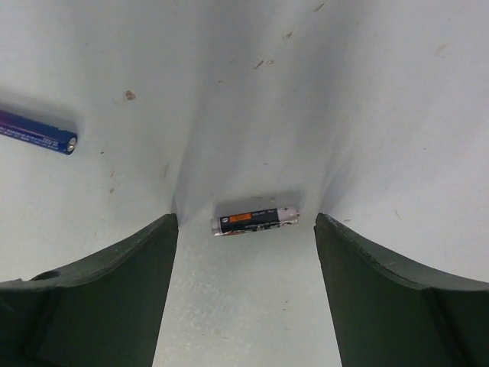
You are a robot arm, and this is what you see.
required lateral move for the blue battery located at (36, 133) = left
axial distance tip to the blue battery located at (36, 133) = 14 mm
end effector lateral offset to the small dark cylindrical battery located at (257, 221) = right 6 mm
